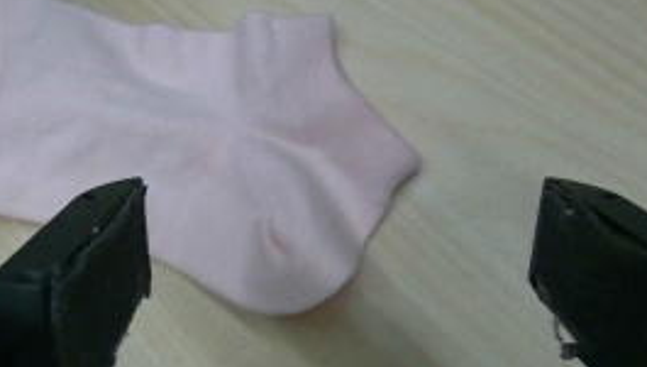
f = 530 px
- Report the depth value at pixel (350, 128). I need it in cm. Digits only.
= 16.4
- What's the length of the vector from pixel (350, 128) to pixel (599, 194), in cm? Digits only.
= 8.8
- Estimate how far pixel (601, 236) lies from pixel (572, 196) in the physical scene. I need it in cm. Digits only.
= 1.0
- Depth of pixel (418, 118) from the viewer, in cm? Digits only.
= 16.5
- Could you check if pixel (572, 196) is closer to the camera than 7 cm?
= No.
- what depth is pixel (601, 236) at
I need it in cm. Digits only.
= 7.9
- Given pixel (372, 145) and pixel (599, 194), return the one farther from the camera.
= pixel (372, 145)
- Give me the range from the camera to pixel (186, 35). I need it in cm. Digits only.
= 17.8
